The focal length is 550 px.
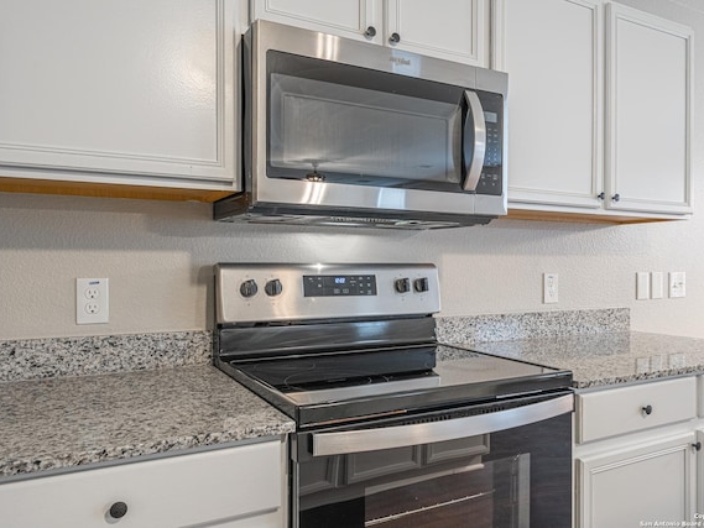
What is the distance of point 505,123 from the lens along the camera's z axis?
5.23 ft

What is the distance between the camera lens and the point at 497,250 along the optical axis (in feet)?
6.69

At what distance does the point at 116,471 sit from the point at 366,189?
83cm

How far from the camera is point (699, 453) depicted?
163 cm

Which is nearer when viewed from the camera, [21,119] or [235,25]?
[21,119]

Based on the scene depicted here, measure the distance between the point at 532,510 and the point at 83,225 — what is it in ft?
4.39

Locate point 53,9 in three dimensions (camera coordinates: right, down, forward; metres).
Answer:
(-0.62, -0.53, 1.13)

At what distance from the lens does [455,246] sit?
6.41 feet

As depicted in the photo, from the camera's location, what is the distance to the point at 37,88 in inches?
44.1

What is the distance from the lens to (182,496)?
3.11 ft

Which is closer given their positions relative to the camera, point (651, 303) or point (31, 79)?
point (31, 79)

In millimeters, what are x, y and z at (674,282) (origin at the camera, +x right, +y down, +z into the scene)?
(1474, 85, 2511)

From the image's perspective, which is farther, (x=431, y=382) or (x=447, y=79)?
(x=447, y=79)

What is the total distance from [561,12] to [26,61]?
61.2 inches

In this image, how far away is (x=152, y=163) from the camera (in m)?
1.22

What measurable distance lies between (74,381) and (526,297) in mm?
1548

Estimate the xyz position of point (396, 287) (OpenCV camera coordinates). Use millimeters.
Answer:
(142, 75, 1752)

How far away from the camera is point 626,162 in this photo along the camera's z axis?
192 cm

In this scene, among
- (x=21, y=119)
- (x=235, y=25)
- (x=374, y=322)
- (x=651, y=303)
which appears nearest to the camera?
(x=21, y=119)

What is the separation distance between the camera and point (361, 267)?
1707 millimetres

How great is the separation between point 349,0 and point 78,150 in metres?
0.78

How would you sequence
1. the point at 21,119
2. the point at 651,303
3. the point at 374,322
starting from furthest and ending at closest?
the point at 651,303
the point at 374,322
the point at 21,119

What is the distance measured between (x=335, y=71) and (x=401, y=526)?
1.05 metres
